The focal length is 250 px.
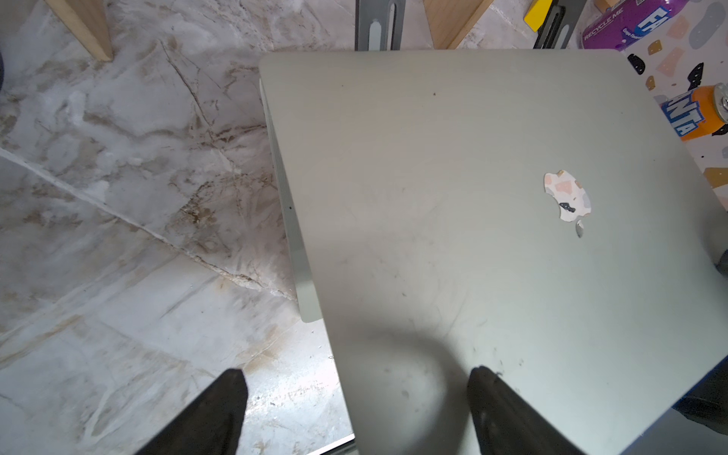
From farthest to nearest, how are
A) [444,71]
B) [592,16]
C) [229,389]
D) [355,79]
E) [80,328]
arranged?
[592,16], [80,328], [444,71], [355,79], [229,389]

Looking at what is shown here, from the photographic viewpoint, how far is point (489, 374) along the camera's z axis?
0.088 meters

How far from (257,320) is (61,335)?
152mm

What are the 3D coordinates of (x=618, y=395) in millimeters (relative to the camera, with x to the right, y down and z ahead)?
(123, 70, 120)

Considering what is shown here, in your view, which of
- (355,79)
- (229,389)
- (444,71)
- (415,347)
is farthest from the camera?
(444,71)

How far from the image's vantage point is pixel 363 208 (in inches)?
4.54

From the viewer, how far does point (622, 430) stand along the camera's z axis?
0.377 feet

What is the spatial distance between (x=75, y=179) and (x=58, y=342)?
13.0 centimetres

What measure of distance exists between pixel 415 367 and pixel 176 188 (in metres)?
0.264

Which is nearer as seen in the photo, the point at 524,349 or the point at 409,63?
the point at 524,349

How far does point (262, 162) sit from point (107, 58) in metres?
0.157

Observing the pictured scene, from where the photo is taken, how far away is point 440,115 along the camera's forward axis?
144 millimetres

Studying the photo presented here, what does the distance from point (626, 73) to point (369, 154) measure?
10.05 inches

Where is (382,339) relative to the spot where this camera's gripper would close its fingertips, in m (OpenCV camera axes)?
(0.009, -0.013, 0.006)

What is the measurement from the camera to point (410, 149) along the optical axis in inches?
5.16

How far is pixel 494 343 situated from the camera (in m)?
0.111

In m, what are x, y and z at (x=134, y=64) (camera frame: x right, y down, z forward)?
(-0.216, -0.156, 0.246)

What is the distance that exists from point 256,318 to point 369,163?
0.669 ft

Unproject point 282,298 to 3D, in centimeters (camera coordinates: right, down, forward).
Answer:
(-8.0, 5.9, 26.6)

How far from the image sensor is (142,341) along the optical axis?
0.747ft

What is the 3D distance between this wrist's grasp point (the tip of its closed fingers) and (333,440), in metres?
0.229

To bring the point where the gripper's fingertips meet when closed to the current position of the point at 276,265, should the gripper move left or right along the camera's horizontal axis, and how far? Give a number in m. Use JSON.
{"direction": "left", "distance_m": 0.087}

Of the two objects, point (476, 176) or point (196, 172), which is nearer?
point (476, 176)

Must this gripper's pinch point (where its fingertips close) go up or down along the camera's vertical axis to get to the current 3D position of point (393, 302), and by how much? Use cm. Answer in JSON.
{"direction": "up", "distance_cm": 2.5}

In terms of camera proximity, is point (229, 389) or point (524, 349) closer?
point (229, 389)

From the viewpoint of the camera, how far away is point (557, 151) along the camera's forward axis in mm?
163

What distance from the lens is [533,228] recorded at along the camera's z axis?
13.9 cm
